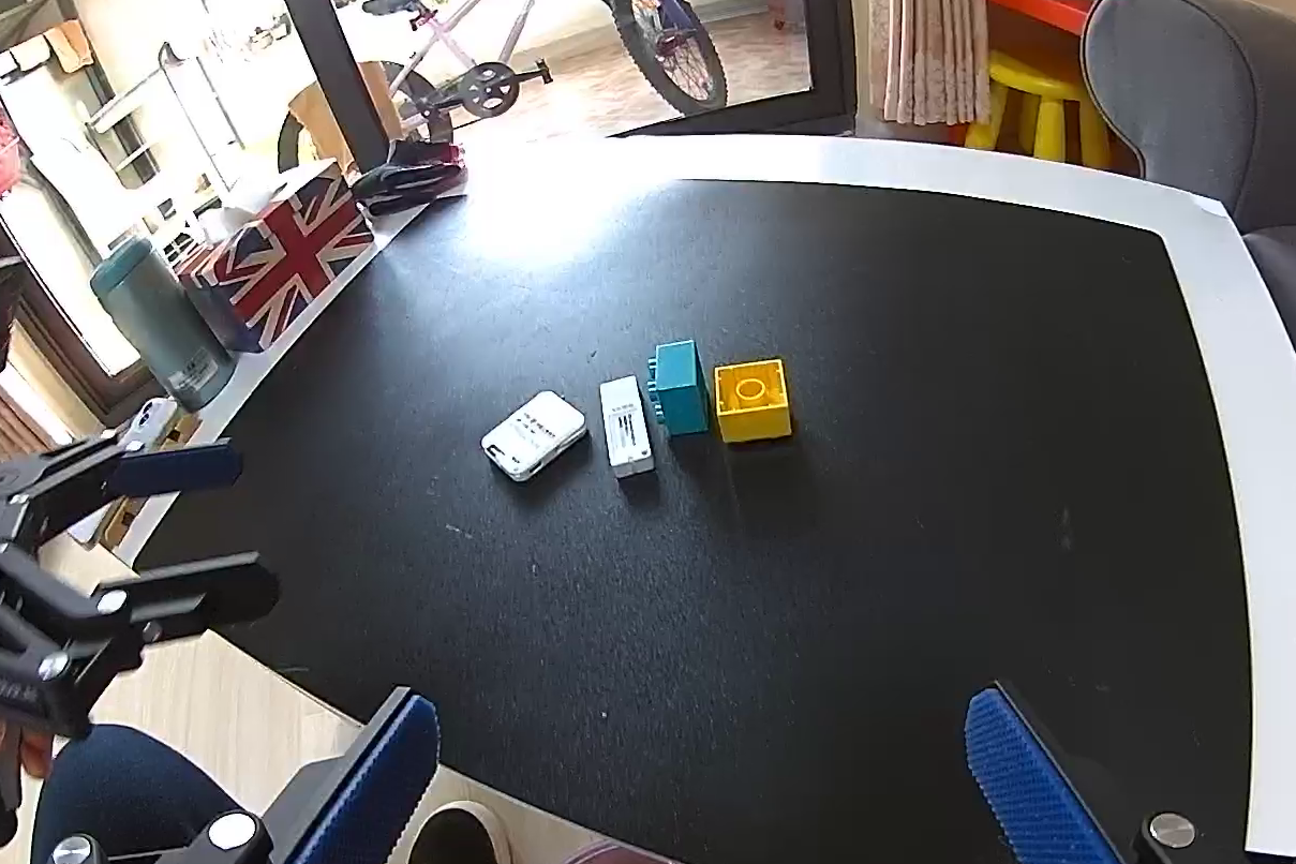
Query: Not the length, the width: how wide is the yellow block at pixel <754, 408>?
Result: Roughly 0.033 m.
Query: How far does the camera sit from the Union Jack box?
Result: Roughly 0.472 m.
